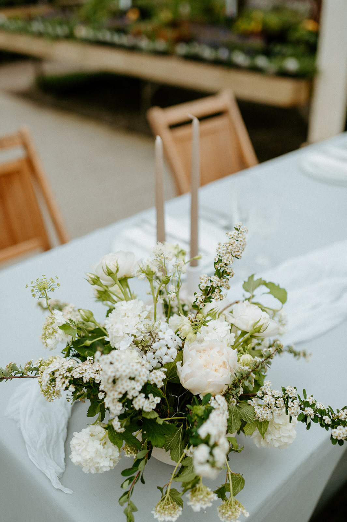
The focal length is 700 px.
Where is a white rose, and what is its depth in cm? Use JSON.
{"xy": [207, 367], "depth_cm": 94.0}
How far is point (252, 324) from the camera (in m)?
1.02
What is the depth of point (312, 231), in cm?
175.4
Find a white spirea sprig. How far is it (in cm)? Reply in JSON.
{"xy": [213, 442], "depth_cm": 82.4}
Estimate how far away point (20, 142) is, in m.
1.95
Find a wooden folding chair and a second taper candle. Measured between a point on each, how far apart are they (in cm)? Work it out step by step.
Wooden folding chair: at (213, 138), depth: about 235.5 cm
Second taper candle: at (194, 190), depth: about 118.7 cm
Difference across the image: about 30.9 cm
Depth difference = 235.5 - 118.7 = 116.8 cm
Straight-line distance = sqrt(difference across the image^2 + depth difference^2) = sqrt(30.9^2 + 116.8^2) = 120.8 cm
